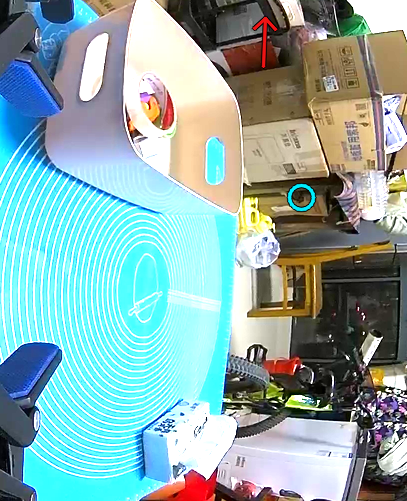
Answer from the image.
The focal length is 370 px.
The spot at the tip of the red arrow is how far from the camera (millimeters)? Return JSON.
{"estimate_mm": 1040}

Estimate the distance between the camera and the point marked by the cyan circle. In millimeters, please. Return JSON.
{"estimate_mm": 1706}

